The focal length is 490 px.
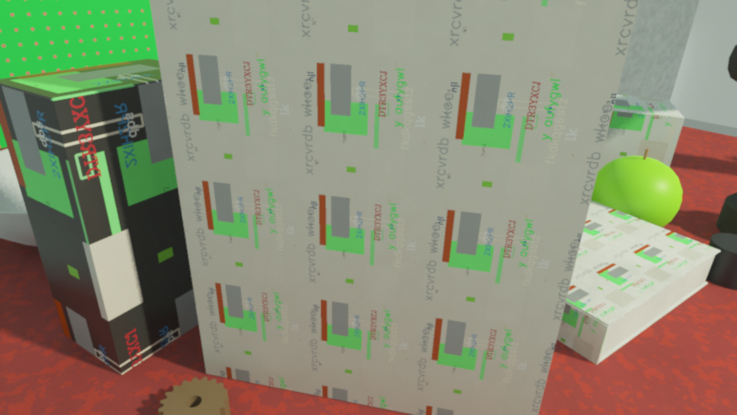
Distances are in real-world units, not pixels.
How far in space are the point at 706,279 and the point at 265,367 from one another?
1.200ft

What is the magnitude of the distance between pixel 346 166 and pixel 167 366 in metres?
0.184

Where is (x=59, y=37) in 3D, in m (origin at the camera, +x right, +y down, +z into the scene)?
(-0.410, -0.226, 0.656)

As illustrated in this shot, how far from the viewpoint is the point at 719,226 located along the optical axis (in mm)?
487

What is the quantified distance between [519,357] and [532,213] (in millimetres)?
79

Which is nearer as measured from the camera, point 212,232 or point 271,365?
point 212,232

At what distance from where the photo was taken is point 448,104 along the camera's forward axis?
201mm

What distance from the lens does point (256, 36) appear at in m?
0.206

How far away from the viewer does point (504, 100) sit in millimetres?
195

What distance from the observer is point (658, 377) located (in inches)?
12.19

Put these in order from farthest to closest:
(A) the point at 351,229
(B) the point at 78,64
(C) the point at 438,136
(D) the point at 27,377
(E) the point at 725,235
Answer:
(B) the point at 78,64 → (E) the point at 725,235 → (D) the point at 27,377 → (A) the point at 351,229 → (C) the point at 438,136

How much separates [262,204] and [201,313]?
85 millimetres

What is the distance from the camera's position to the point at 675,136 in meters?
0.546

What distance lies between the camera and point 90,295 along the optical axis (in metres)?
0.281

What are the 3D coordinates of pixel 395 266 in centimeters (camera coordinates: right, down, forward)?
(1.3, 2.8, 23.9)

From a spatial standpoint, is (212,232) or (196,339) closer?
(212,232)

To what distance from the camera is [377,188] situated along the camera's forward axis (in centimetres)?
22.4
